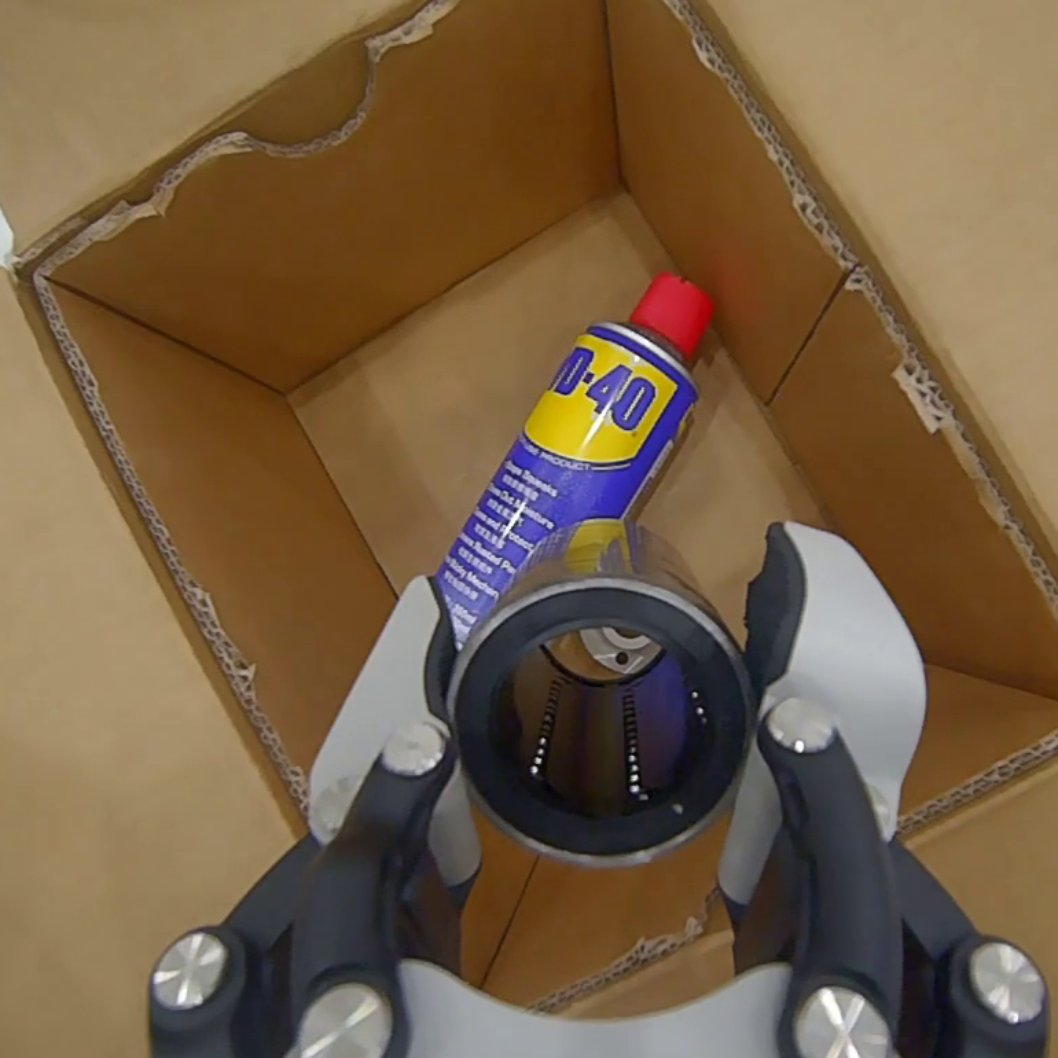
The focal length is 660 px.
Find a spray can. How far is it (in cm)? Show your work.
Position in the image: (603, 430)
Opposite edges: (524, 431), (640, 503)
Size in the image = sqrt((640 - 524)^2 + (503 - 431)^2) = 137 px
Physical size ≈ 6.1 cm
Distance = focal length * physical size / size in the image = 660 * 6.1 / 137 = 29.4 cm
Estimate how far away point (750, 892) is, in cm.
9.2
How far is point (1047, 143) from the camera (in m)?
0.163
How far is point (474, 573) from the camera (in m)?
0.290
